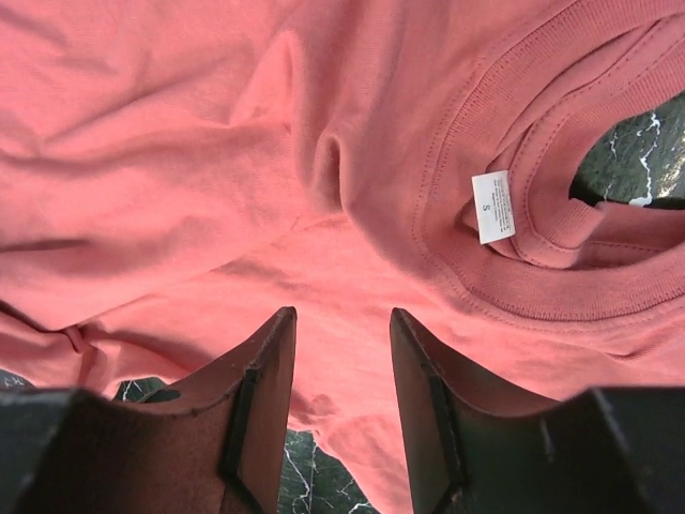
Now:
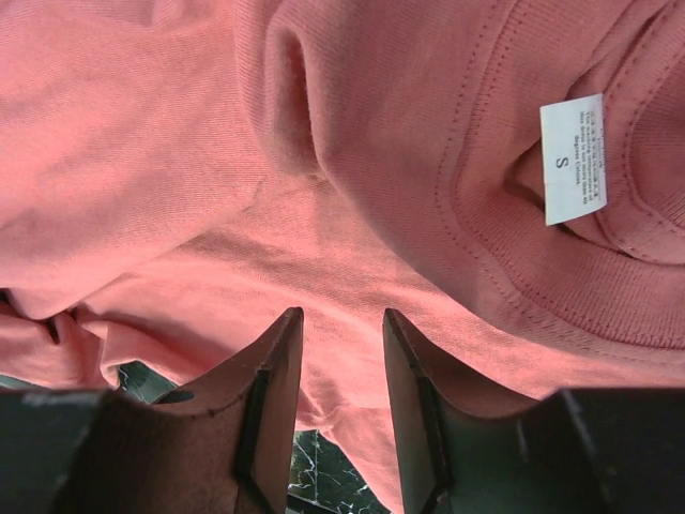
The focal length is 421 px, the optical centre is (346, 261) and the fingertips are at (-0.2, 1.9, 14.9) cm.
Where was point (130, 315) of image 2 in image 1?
[140, 334]
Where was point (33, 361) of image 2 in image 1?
[48, 364]
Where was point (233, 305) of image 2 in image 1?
[247, 323]
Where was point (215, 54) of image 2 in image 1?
[267, 134]
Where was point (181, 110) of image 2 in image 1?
[232, 170]
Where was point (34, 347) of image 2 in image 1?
[55, 352]
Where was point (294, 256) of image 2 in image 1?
[309, 278]
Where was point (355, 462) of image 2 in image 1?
[349, 465]
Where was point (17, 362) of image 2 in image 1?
[31, 363]
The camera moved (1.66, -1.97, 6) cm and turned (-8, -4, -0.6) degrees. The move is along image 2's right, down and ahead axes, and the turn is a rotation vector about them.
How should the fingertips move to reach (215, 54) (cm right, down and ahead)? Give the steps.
In image 1: (267, 134)
Lens distortion: small
Corrected for the turn = (267, 134) rotated by (8, 4, 0.6) degrees = (295, 68)
Shift in x = 295 - 215 = 80 px
Pixels from centre = 295 - 346 = -51 px
Depth = (focal length * move right - pixels from centre * move ahead) / shift = (421 * 1.66 - (-51) * 6) / 80 = (698.86 - (-306)) / 80 = 1004.86 / 80 = 12.6 cm
Right of the camera = (x - centre x) * depth / focal length = (215 - 346) * 12.6 / 421 = -3.9 cm
Down from the camera = (y - centre y) * depth / focal length = (54 - 261) * 12.6 / 421 = -6.2 cm
Offset = (right, down, depth) - fingertips = (-3.9, -6.2, 12.6) - (-0.2, 1.9, 14.9) = (-3.7, -8.1, -2.3) cm
Would closing now pinch that exact spot? no
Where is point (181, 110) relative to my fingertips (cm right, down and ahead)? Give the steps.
In image 1: (232, 170)
Lens distortion: small
Corrected for the turn = (232, 170) rotated by (8, 4, 0.6) degrees = (260, 107)
Shift in x = 260 - 181 = 79 px
Pixels from centre = 260 - 346 = -86 px
Depth = (focal length * move right - pixels from centre * move ahead) / shift = (421 * 1.66 - (-86) * 6) / 79 = (698.86 - (-516)) / 79 = 1214.86 / 79 = 15.4 cm
Right of the camera = (x - centre x) * depth / focal length = (181 - 346) * 15.4 / 421 = -6.0 cm
Down from the camera = (y - centre y) * depth / focal length = (110 - 261) * 15.4 / 421 = -5.5 cm
Offset = (right, down, depth) - fingertips = (-6.0, -5.5, 15.4) - (-0.2, 1.9, 14.9) = (-5.8, -7.4, 0.5) cm
Would closing now pinch that exact spot? no
